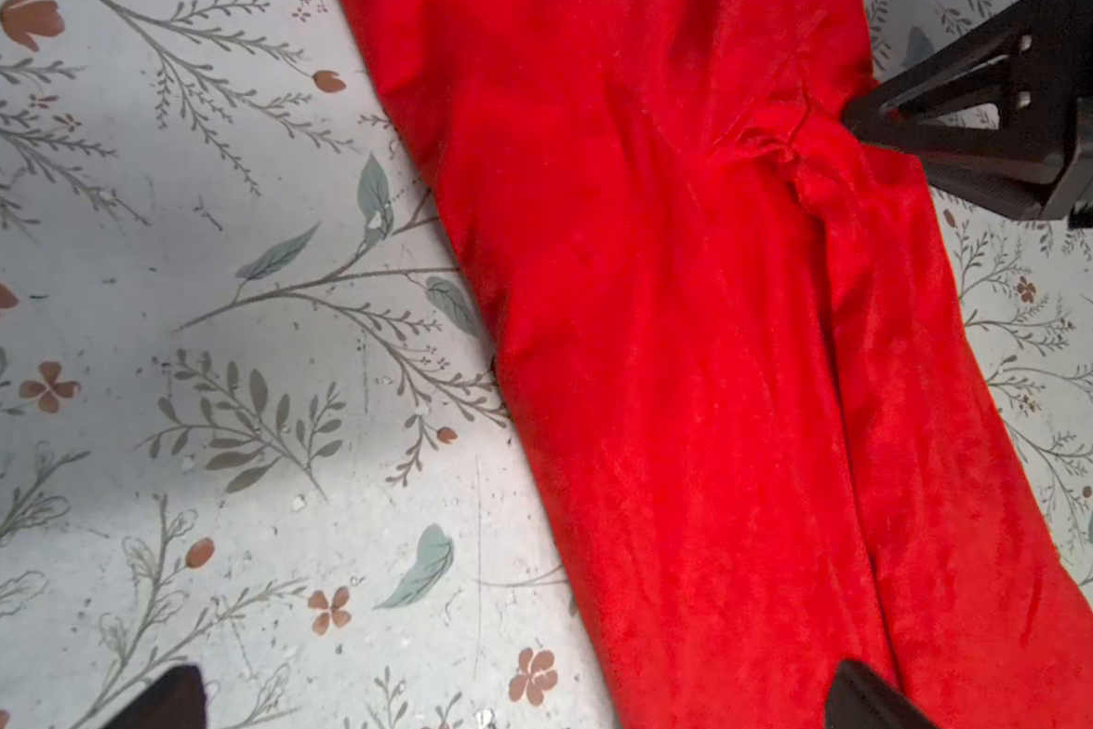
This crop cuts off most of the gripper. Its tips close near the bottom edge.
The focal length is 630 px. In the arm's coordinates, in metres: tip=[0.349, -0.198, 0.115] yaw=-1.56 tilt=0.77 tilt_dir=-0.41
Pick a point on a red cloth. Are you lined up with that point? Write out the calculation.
Red cloth: at (682, 267)
Spot straight below the gripper: (377, 601)
Offset right in the image: about 0.104 m
Offset up in the image: about 0.105 m
Image right, in the arm's axes = (cos(yaw), sin(yaw)) = (cos(-1.56), sin(-1.56)) = (0.011, -1.000)
Image up, in the arm's axes = (-sin(yaw), cos(yaw)) = (1.000, 0.011)
Move = offset right * image right + offset up * image up = 0.104 * (0.011, -1.000) + 0.105 * (1.000, 0.011) = (0.106, -0.103) m
Goal = tip + move = (0.349, -0.198) + (0.106, -0.103) = (0.455, -0.301) m
Distance to move = sqrt(0.106^2 + (-0.103)^2) = 0.148 m
Lined up (within 0.02 m)? 0.148 >= 0.02, so no
